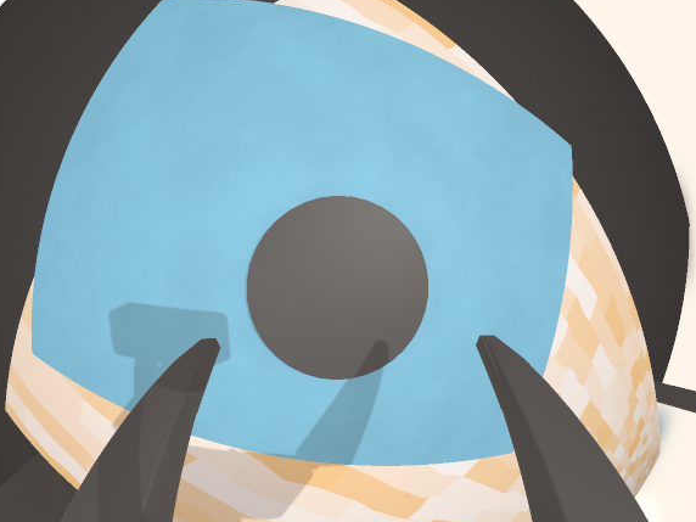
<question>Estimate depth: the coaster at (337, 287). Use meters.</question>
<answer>The depth is 0.148m.</answer>
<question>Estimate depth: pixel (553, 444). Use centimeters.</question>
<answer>It's about 5.2cm away.</answer>
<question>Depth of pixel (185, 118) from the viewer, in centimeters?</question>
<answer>About 13.4cm.</answer>
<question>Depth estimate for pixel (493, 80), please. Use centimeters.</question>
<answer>It's roughly 18.3cm from the lens.</answer>
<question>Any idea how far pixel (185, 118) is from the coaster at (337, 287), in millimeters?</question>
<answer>approx 138mm</answer>
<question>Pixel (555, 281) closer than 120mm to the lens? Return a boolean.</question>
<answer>False</answer>
